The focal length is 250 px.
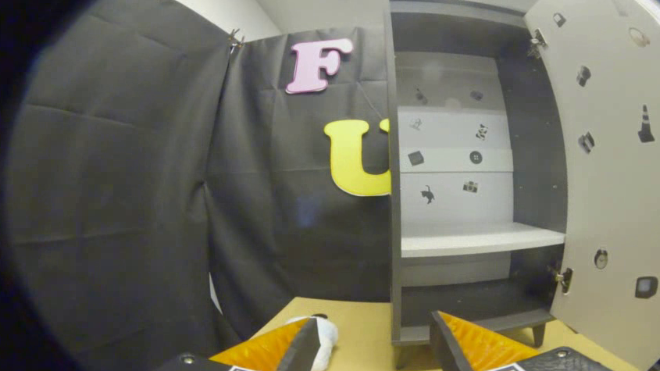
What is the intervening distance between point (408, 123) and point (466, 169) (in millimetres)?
106

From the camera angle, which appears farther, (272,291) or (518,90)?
(272,291)

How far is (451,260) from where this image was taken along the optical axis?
0.947 feet

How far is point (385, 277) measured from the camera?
15.23 inches

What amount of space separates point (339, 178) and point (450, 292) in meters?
0.262

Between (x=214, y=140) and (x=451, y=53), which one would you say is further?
(x=214, y=140)

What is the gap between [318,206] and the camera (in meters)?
0.419

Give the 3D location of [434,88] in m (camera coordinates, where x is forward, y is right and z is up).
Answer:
(0.310, 0.143, 0.160)

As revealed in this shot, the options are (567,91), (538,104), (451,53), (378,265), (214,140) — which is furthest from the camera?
(214,140)

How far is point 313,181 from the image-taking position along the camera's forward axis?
42.5 centimetres

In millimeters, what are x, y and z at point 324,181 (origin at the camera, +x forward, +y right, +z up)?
(420, -10, 7)

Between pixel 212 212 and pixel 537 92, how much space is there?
0.566 meters

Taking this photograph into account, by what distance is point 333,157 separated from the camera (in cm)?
41.9

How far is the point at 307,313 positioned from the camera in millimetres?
359

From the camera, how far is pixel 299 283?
0.423m

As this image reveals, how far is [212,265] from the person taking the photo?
45.5cm

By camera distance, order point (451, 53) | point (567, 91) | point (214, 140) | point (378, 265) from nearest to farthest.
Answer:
point (567, 91)
point (451, 53)
point (378, 265)
point (214, 140)

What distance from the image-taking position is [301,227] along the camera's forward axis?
0.424 m

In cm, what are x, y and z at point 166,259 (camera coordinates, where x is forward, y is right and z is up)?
(35.2, -29.5, -13.9)

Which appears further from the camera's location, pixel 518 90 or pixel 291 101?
pixel 291 101

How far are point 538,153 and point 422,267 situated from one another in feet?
0.729

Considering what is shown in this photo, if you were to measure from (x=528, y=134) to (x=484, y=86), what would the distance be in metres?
0.117

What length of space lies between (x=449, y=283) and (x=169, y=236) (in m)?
0.458
